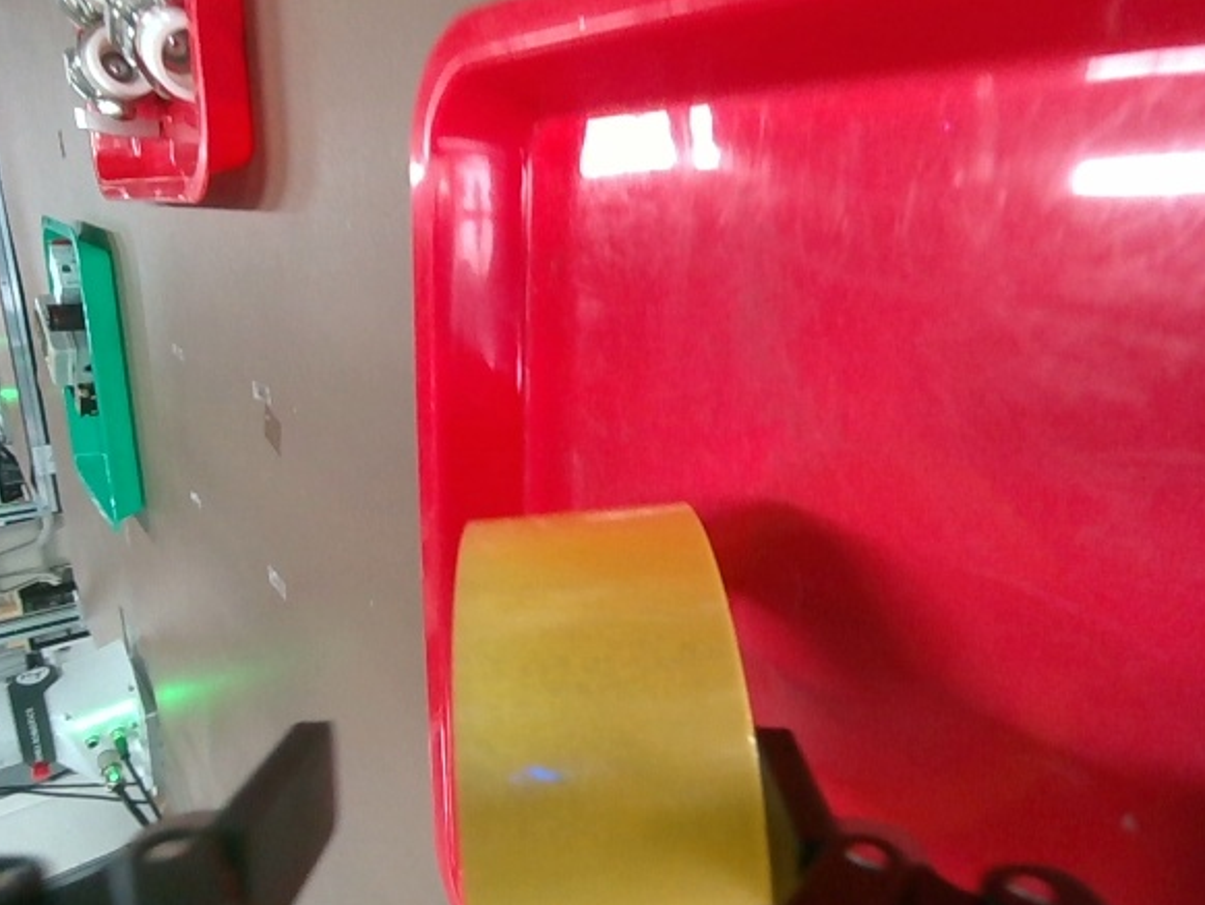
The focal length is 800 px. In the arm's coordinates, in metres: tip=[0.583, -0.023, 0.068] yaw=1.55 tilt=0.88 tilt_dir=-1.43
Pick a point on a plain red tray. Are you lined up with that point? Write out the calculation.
Plain red tray: at (893, 293)
Going straight down, the gripper lands at: (761, 651)
Error right in the picture ≈ 0.030 m
Error up in the picture ≈ 0.091 m
Picture right, in the arm's axes = (cos(yaw), sin(yaw)) = (cos(1.55), sin(1.55)) = (0.021, 1.000)
Picture up, in the arm's axes = (-sin(yaw), cos(yaw)) = (-1.000, 0.021)
Move = error right × picture right + error up × picture up = 0.030 × (0.021, 1.000) + 0.091 × (-1.000, 0.021) = (-0.090, 0.032) m
Goal = tip + move = (0.583, -0.023) + (-0.090, 0.032) = (0.493, 0.009) m
Distance to move = √((-0.090)² + 0.032²) = 0.096 m
Lined up (within 0.02 m)? 0.096 ≥ 0.02, so no
